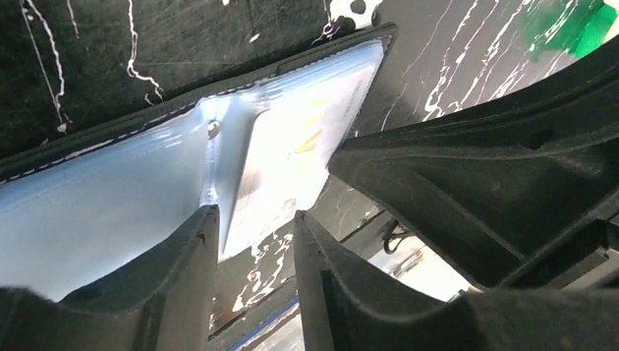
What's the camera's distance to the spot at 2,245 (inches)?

3.5 in

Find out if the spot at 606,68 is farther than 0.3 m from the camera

No

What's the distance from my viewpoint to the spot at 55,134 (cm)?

8.9 cm

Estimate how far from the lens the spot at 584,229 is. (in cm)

13.7 cm

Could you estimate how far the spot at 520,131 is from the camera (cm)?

14.1 cm

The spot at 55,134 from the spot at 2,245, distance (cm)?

2.8 cm

